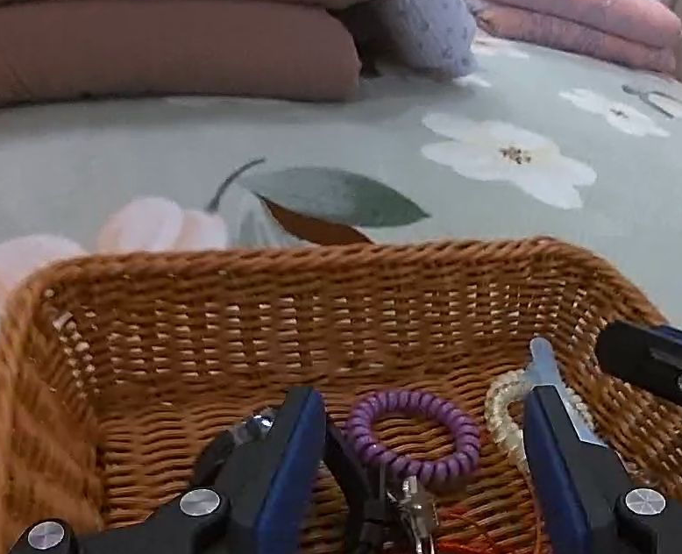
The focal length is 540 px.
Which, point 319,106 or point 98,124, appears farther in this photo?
point 319,106

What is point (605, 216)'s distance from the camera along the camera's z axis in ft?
1.475

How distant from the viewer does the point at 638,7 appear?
109.6cm

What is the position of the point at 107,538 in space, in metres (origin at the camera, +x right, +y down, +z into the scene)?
(-0.040, 0.042, 0.076)

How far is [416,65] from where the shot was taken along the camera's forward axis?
678mm

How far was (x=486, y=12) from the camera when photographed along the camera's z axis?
3.649ft

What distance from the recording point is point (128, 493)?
0.187 meters

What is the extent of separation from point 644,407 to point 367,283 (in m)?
0.144

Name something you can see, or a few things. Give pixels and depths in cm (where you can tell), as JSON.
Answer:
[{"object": "silver clip", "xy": [427, 543], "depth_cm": 17.1}, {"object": "pearl ring", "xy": [506, 403]}, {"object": "pink folded blanket", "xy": [563, 8], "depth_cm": 107.4}, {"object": "purple coil hair tie", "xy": [414, 434]}, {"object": "wicker basket", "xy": [300, 298], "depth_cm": 23.4}]

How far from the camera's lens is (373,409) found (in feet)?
0.719

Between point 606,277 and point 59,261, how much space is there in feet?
0.852

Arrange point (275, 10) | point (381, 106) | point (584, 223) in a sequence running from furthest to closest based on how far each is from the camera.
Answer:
point (381, 106) → point (275, 10) → point (584, 223)

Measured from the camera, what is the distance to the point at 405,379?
0.834 feet

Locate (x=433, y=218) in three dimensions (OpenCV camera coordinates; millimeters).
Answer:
(69, -44, 400)

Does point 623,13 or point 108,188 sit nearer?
point 108,188

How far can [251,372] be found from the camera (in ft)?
0.776

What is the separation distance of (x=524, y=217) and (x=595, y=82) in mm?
693

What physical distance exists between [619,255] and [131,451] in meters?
0.376
